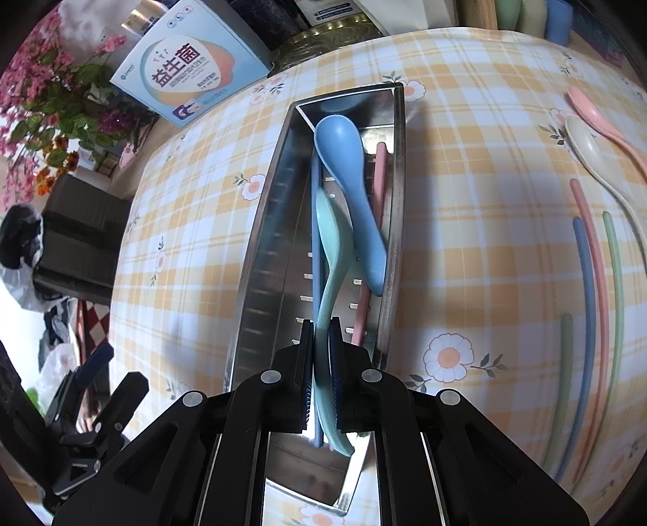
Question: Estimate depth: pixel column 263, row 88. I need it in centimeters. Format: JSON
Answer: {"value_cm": 28.5}

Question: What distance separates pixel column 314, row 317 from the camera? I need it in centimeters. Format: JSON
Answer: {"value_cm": 16.6}

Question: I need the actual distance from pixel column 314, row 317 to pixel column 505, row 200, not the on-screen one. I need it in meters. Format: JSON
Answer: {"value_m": 0.155}

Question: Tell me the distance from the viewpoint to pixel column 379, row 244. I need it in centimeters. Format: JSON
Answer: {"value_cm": 14.3}

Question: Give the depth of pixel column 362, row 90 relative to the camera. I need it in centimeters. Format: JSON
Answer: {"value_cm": 15.2}

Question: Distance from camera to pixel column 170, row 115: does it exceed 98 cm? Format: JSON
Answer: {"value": false}

